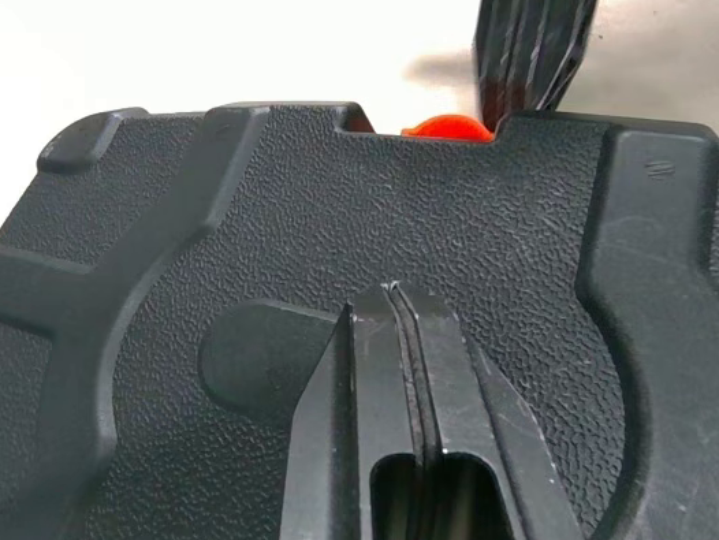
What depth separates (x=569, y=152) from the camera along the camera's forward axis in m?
0.138

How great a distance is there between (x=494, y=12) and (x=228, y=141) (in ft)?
0.294

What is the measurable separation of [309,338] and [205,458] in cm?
3.8

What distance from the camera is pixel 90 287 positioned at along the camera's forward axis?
161mm

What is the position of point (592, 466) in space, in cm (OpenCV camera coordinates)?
(4.6, 3.9, 10.7)

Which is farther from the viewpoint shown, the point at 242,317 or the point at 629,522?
the point at 242,317

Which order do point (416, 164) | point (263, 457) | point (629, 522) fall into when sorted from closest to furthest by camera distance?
point (629, 522)
point (263, 457)
point (416, 164)

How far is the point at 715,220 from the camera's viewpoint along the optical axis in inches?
4.81

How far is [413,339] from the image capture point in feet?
0.246

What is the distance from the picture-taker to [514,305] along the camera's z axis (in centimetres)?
12.5

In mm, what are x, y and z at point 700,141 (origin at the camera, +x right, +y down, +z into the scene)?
(81, -31, 129)

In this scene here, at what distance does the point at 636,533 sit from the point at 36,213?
0.665ft

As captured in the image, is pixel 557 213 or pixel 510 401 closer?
pixel 510 401

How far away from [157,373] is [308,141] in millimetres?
80

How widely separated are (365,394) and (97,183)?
15.9 centimetres

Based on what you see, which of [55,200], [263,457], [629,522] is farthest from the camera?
[55,200]

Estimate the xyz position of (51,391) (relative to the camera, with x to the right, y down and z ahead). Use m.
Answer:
(-0.086, 0.034, 0.147)

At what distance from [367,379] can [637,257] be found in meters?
0.083

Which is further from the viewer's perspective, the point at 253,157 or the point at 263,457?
the point at 253,157

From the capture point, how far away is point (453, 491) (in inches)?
2.48

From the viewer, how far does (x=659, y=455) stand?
0.338ft

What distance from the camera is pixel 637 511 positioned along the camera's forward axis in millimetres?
100

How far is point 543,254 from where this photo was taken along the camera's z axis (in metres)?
0.129
